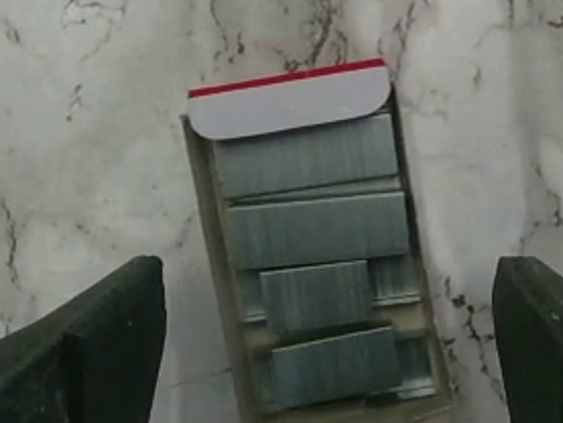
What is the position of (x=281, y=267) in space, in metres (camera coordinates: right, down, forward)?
(0.000, 0.011, 0.158)

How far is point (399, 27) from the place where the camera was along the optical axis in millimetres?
157

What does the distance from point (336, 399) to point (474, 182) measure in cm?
5.2

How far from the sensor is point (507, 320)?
13.6 cm

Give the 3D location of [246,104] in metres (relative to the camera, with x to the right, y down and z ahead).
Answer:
(-0.006, -0.020, 0.149)

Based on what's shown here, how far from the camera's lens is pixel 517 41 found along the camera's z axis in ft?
0.512

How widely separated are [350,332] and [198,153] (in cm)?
4.6

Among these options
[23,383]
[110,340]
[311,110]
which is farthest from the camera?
[311,110]

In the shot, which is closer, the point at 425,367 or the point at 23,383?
the point at 23,383

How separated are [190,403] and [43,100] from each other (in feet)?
0.223

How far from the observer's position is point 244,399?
16.1 centimetres

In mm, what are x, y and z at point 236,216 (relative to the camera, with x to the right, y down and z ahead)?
(-8, 1, 155)

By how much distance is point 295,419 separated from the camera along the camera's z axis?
161 mm

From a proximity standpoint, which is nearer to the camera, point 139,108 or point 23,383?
point 23,383

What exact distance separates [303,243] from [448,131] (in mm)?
37

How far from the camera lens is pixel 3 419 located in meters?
0.085

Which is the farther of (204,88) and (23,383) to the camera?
(204,88)

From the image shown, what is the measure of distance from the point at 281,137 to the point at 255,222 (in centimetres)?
1.7

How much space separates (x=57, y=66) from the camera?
6.39 inches

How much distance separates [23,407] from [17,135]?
0.086m

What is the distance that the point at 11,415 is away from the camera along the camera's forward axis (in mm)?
87

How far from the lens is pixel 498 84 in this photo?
0.157 m

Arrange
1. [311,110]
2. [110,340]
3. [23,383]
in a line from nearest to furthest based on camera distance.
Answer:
[23,383] < [110,340] < [311,110]
